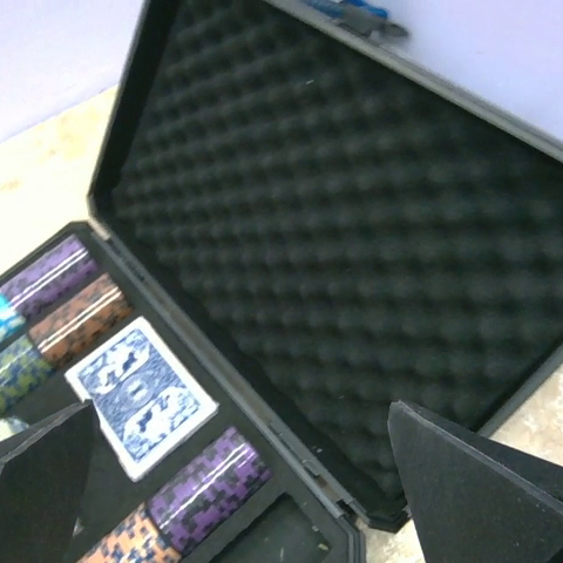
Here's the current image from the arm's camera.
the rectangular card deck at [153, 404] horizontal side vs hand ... left
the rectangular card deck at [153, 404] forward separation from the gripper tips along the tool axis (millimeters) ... 110
